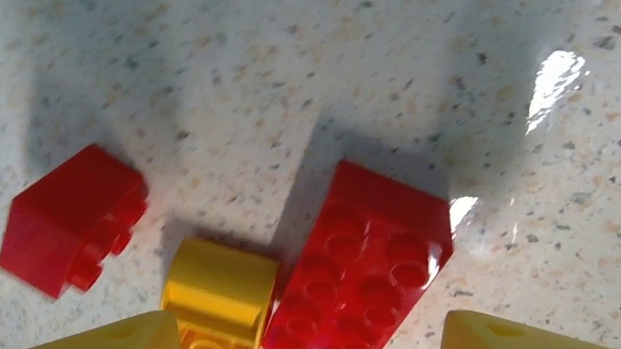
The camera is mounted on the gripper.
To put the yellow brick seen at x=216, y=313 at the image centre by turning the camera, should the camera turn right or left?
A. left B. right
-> A
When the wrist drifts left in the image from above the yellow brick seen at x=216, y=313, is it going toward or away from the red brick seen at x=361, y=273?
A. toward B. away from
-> B
